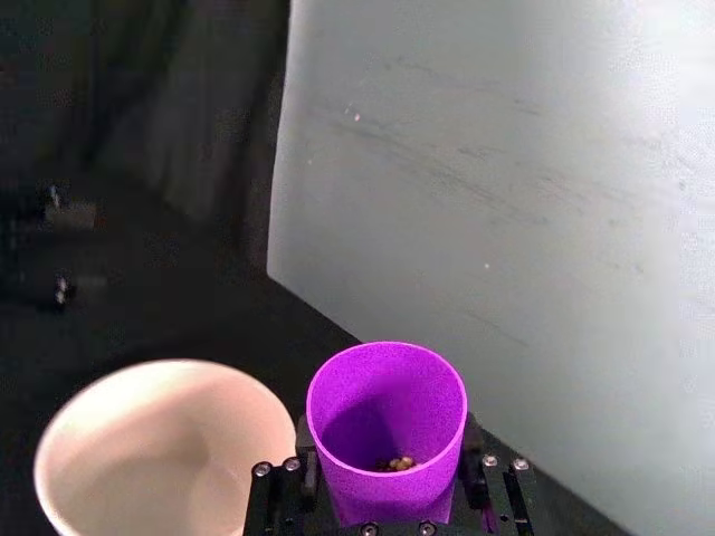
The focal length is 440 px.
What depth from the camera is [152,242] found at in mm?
582

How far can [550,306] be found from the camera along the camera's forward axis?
2.159 feet

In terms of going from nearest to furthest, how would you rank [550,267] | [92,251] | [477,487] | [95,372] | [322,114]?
1. [477,487]
2. [95,372]
3. [92,251]
4. [550,267]
5. [322,114]

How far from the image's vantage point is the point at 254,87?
789 mm

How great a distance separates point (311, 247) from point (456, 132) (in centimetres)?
39.1

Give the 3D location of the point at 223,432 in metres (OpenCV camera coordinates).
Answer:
(-0.095, 0.117, 0.312)

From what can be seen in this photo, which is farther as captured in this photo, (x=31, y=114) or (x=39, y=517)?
(x=31, y=114)

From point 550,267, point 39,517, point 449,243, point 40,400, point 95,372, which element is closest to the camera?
point 39,517

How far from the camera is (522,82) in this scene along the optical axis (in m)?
0.615

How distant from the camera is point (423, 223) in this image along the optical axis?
2.481 feet

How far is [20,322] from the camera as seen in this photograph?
16.36 inches

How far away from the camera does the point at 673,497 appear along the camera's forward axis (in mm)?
615

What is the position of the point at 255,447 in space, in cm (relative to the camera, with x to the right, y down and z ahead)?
(-6.9, 12.1, 29.8)

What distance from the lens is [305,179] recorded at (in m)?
0.898

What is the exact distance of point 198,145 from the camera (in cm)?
83.1

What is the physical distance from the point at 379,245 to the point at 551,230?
0.305 meters

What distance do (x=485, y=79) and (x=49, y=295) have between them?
1.991ft

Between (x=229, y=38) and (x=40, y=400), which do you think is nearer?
(x=40, y=400)

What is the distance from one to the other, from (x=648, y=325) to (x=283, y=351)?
48.4 cm

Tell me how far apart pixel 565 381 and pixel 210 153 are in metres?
0.736

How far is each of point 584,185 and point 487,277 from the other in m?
0.197

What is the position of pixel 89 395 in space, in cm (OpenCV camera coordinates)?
(-15.9, 7.6, 25.9)

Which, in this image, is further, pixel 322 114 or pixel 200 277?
pixel 322 114
